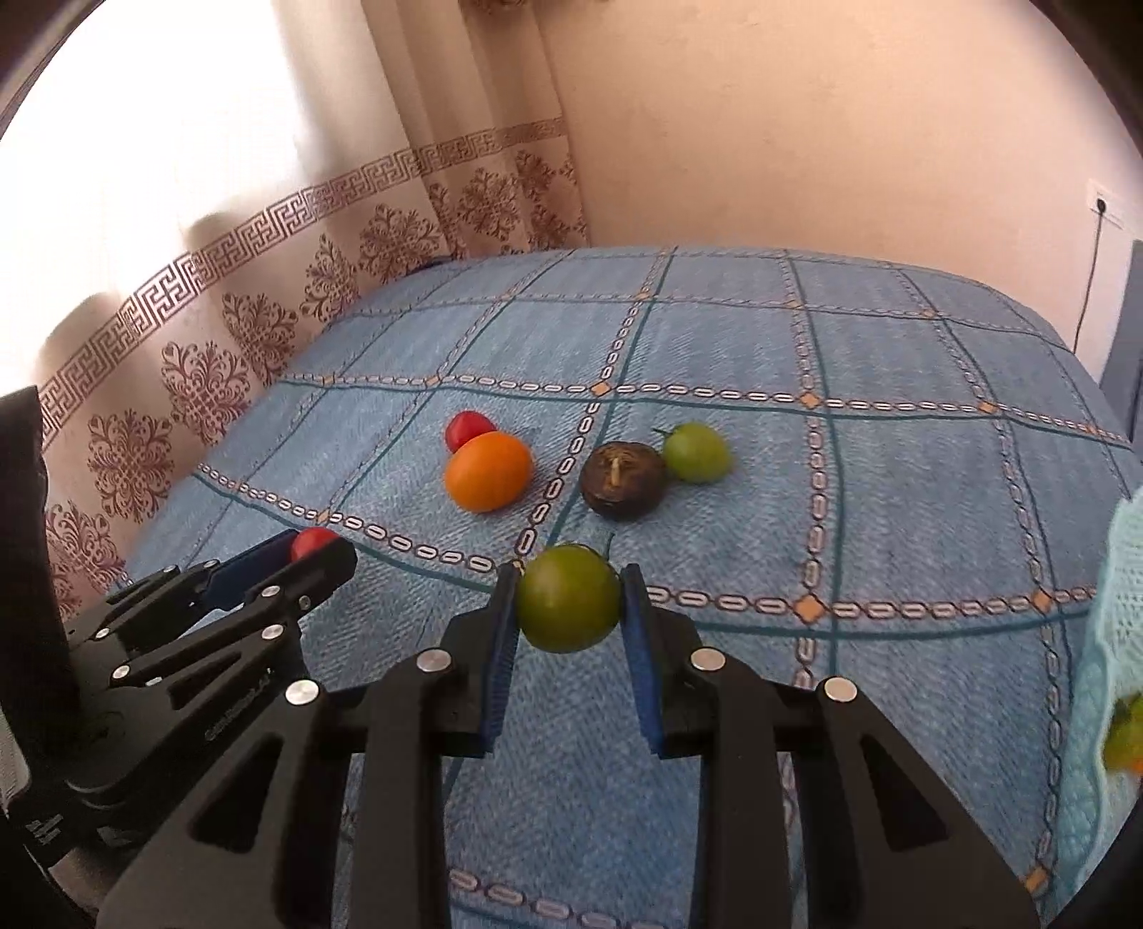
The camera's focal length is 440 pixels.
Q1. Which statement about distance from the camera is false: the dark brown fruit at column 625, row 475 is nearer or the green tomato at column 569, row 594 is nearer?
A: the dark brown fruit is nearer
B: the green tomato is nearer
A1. A

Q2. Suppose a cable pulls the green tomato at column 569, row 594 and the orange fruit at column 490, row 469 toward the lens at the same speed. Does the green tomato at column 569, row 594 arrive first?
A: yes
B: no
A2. A

